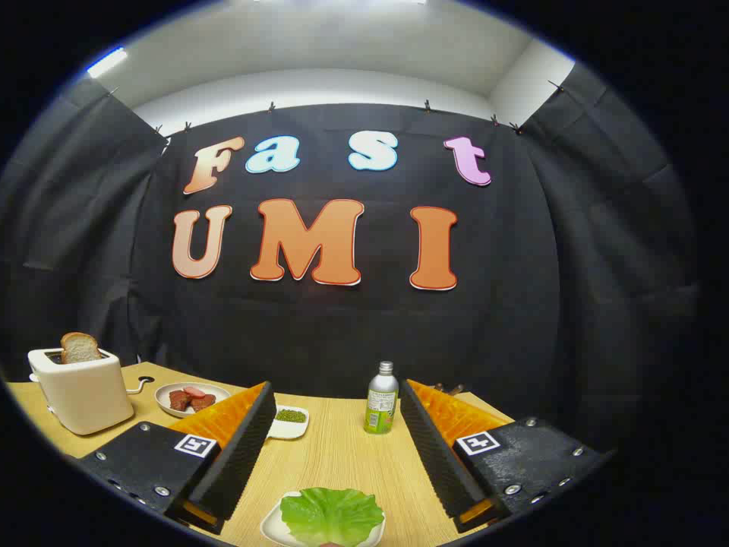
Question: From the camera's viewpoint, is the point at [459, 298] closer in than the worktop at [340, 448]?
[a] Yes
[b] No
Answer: b

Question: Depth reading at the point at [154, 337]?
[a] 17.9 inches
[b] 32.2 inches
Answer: b

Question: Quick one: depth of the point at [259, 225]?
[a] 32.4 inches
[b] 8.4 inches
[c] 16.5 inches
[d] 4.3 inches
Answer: a

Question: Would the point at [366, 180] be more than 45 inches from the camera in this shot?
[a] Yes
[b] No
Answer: b

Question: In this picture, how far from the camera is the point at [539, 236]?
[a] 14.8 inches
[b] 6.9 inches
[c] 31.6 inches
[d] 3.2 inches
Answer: c

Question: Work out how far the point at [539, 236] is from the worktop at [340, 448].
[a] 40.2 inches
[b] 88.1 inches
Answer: a

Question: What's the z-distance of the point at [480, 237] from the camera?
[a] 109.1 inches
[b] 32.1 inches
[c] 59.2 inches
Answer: b

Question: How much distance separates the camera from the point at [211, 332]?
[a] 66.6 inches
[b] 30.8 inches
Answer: b

